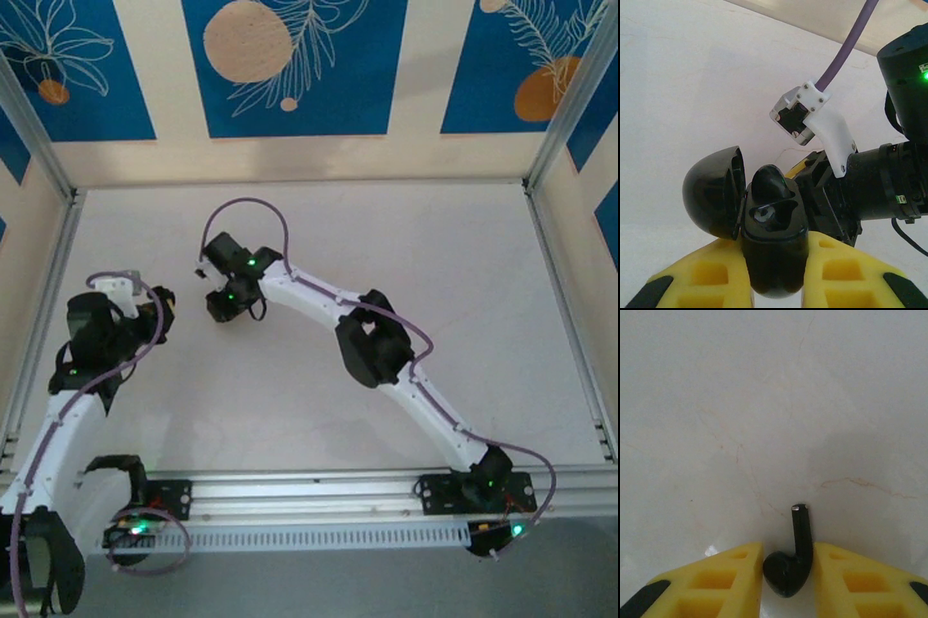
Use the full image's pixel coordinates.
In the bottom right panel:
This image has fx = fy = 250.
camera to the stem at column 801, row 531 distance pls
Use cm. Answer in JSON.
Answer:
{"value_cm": 9.0}
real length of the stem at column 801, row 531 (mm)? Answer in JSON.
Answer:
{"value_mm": 20}
